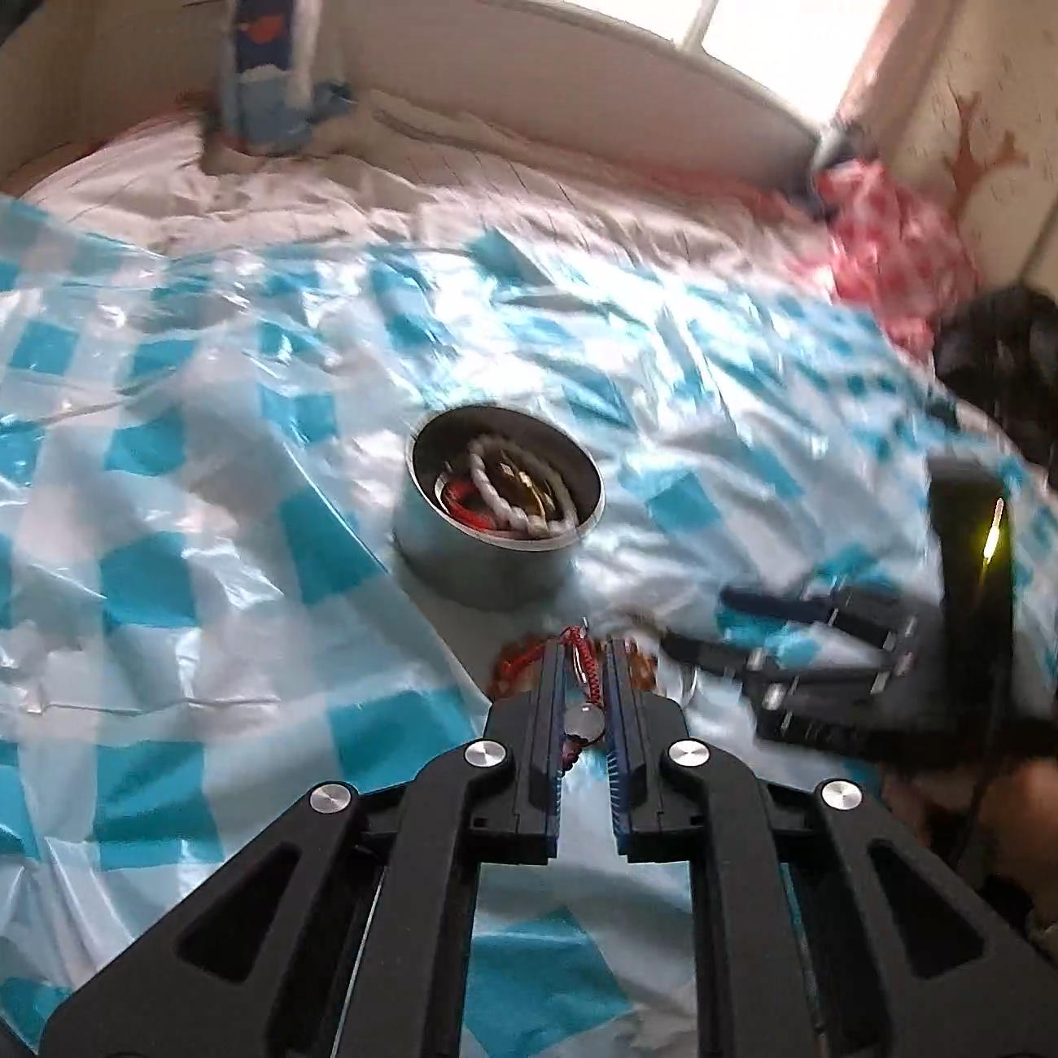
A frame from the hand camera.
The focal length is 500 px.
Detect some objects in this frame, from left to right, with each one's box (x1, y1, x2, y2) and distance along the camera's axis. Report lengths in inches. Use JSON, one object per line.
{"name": "round metal bowl", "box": [394, 404, 605, 610], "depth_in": 8.6}
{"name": "white braided bracelet", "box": [468, 435, 577, 539], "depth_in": 9.7}
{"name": "red checkered plastic bag", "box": [789, 160, 979, 362], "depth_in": 35.7}

